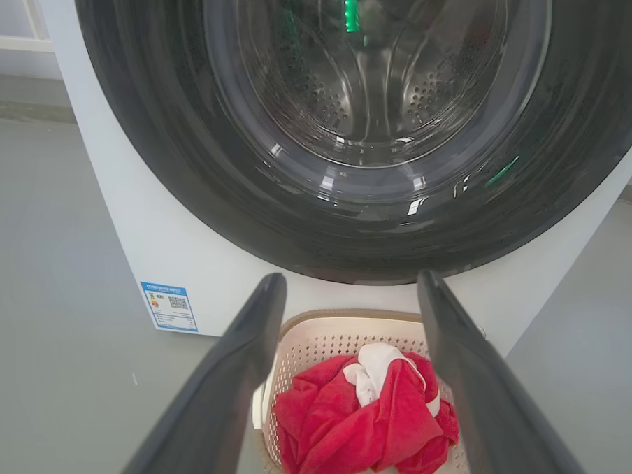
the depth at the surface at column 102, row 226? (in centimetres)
78 centimetres
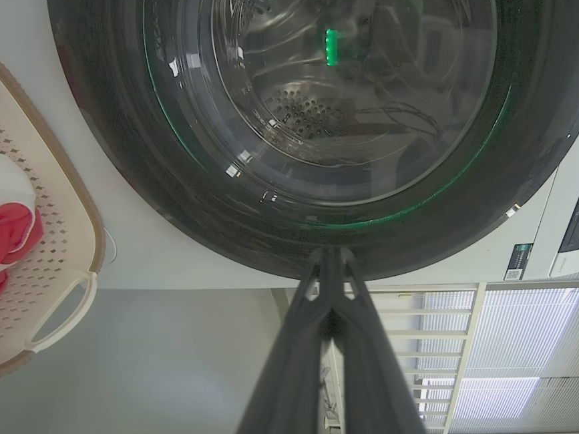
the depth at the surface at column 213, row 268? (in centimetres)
47 centimetres
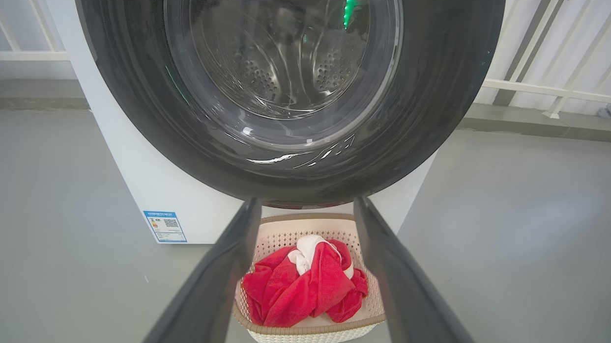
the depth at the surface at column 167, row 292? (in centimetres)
50 centimetres
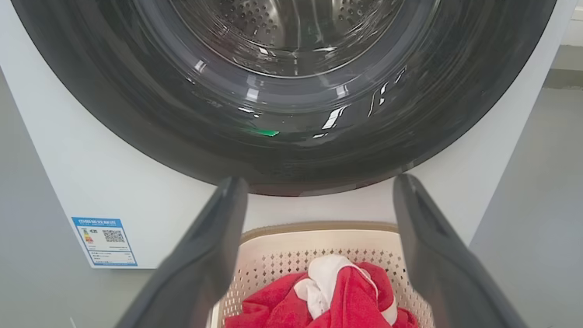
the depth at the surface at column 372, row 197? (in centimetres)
53 centimetres
